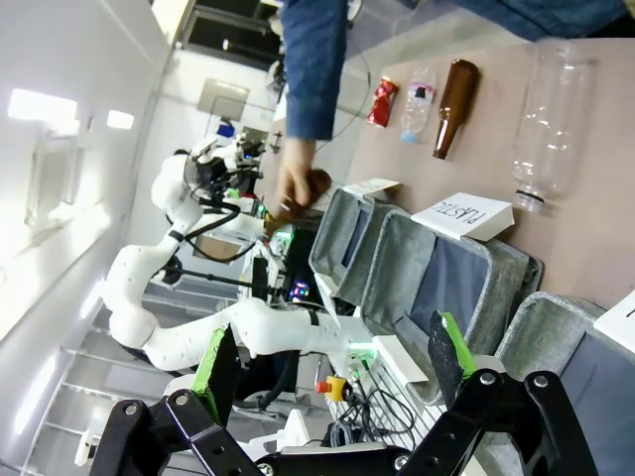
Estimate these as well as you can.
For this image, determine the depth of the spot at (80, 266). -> Roughly 3.425 m.
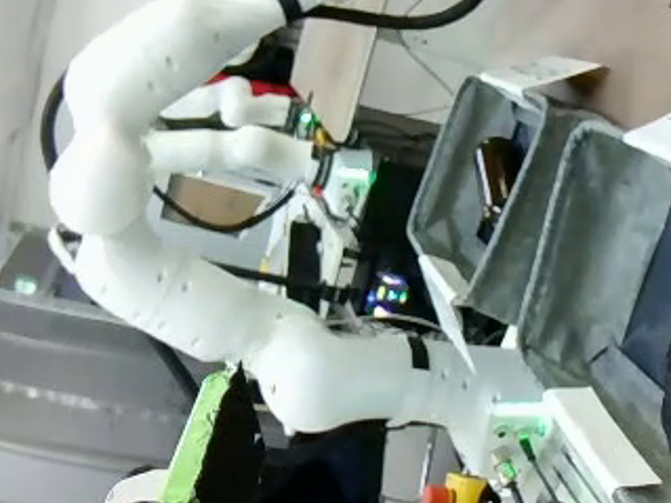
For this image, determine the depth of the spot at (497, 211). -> Roughly 0.864 m.
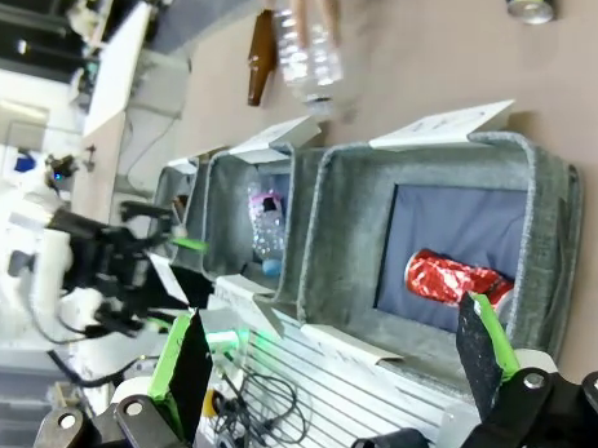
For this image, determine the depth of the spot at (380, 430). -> Roughly 0.741 m.
